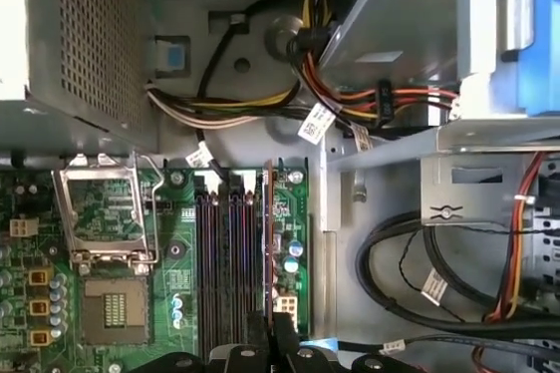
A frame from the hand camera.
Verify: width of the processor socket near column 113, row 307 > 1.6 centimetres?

Yes.

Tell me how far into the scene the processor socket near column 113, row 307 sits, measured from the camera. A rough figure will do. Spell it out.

Twenty-four centimetres.

